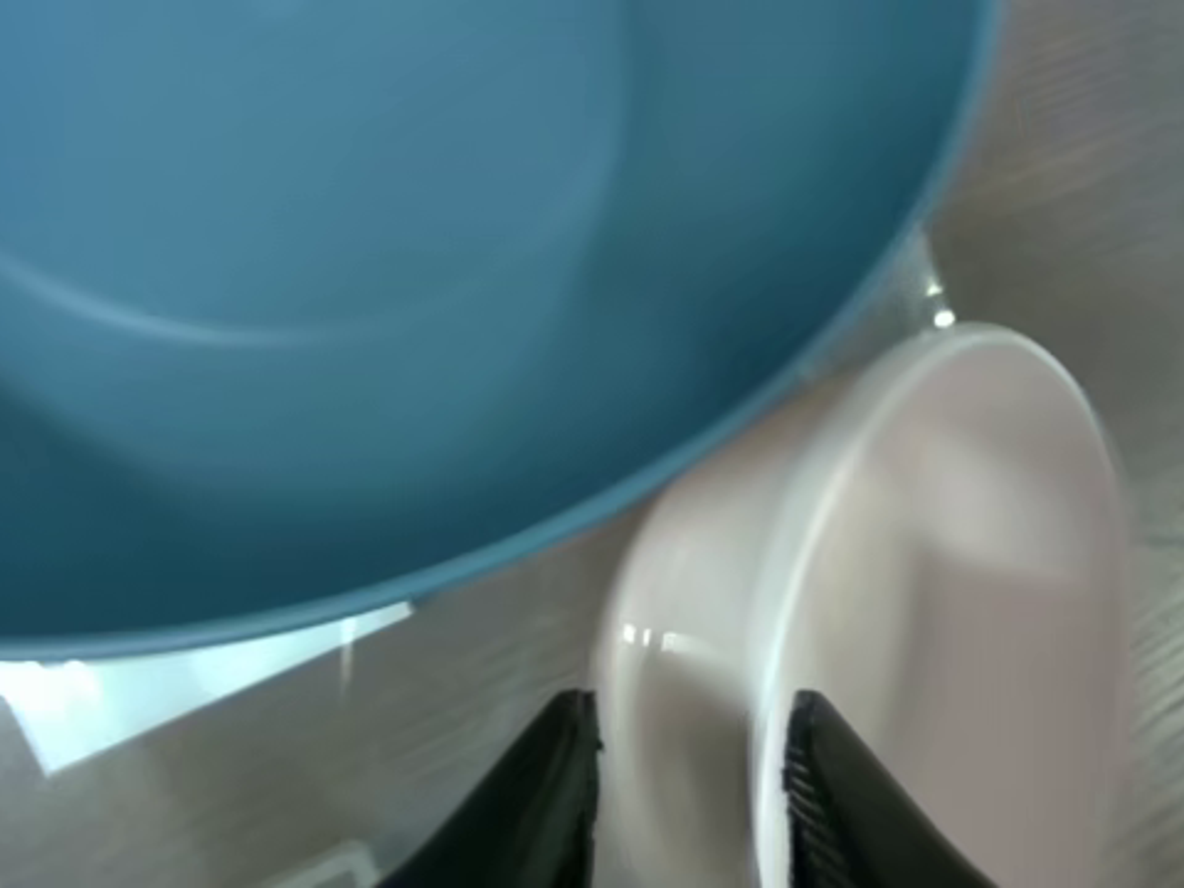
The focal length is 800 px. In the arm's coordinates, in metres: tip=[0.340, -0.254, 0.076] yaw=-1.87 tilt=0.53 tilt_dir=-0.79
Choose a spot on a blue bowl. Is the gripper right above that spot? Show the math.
Blue bowl: pixel (381, 267)
Going straight down, the gripper lands at: (590, 599)
Offset right in the picture ≈ -0.043 m
Offset up in the picture ≈ 0.069 m
Picture right, in the arm's axes = (cos(yaw), sin(yaw)) = (cos(-1.87), sin(-1.87)) = (-0.295, -0.956)
Picture up, in the arm's axes = (-sin(yaw), cos(yaw)) = (0.956, -0.295)
Move = offset right × picture right + offset up × picture up = -0.043 × (-0.295, -0.956) + 0.069 × (0.956, -0.295) = (0.079, 0.021) m
New position = tip + move = (0.340, -0.254) + (0.079, 0.021) = (0.419, -0.233) m
Distance to move = √(0.079² + 0.021²) = 0.082 m
Lined up (within 0.02 m)? 0.082 ≥ 0.02, so no
